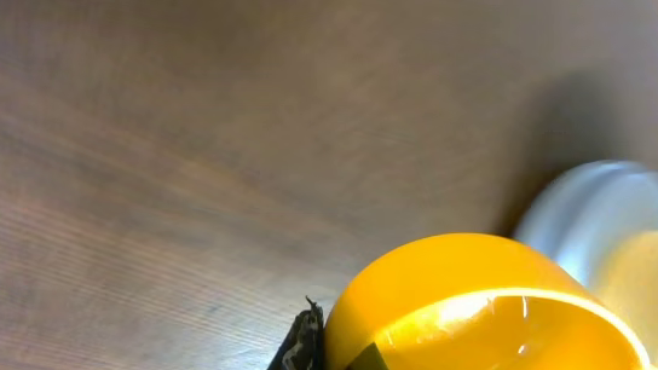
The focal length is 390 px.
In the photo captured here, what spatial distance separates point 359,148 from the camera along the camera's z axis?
19.5cm

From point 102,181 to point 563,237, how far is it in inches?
9.30

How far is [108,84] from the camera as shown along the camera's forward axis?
143 mm

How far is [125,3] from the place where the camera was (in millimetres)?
143

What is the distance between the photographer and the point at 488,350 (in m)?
0.111

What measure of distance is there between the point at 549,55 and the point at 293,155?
7.36 inches

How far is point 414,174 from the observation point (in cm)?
21.3

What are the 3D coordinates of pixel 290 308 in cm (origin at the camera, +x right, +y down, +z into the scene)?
(-1.8, 6.0, 18.9)

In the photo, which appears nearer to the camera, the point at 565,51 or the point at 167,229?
the point at 167,229

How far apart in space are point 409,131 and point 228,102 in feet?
0.312

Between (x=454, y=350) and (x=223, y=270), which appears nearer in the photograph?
(x=454, y=350)

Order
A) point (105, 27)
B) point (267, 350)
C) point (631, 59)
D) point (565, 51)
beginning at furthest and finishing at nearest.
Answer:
point (631, 59), point (565, 51), point (267, 350), point (105, 27)

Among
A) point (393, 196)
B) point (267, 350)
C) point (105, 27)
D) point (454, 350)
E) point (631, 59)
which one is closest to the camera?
point (454, 350)

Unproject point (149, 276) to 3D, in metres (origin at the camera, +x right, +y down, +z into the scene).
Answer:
(-0.072, 0.037, 0.158)

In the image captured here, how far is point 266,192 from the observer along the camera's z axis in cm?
17.6

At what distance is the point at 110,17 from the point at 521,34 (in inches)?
8.59

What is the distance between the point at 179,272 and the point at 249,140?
62 millimetres

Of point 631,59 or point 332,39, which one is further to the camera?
point 631,59

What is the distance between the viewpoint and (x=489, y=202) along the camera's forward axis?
24.3 cm

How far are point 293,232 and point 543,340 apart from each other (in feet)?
0.364

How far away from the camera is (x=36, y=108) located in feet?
0.442

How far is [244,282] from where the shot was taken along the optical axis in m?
0.177

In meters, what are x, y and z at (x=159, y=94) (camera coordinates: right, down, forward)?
(-0.065, -0.034, 0.151)
